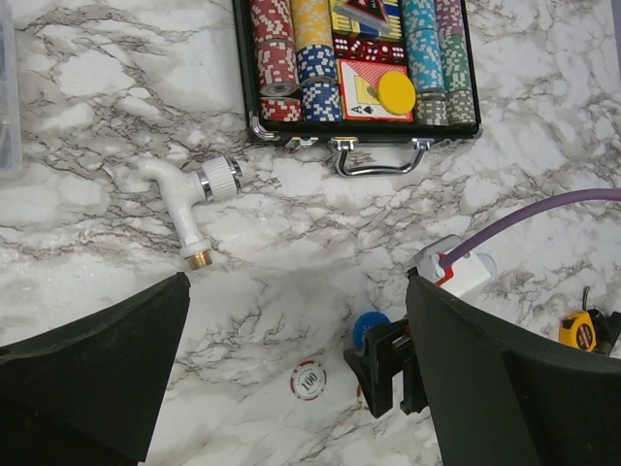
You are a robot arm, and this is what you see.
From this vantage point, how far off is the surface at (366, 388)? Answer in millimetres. 366mm
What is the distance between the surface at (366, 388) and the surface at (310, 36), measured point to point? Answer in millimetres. 348mm
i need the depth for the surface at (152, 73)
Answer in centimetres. 35.1cm
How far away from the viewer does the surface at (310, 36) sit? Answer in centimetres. 37.2cm
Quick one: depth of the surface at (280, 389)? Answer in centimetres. 38.4cm
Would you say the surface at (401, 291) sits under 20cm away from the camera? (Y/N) N
